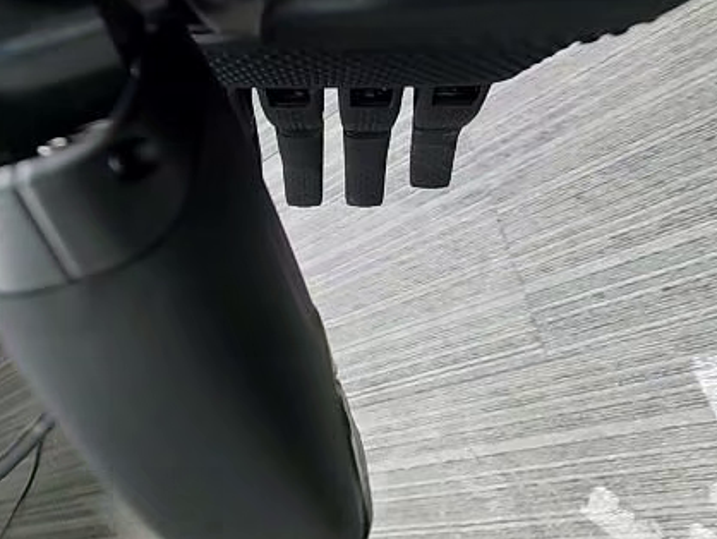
closer one? the spot at [268, 302] / the spot at [716, 443]
The spot at [268, 302] is the nearer one.
closer one? the spot at [656, 405] / the spot at [475, 383]
The spot at [656, 405] is the nearer one.
closer one? the spot at [602, 380] / the spot at [463, 486]
The spot at [602, 380] is the nearer one.
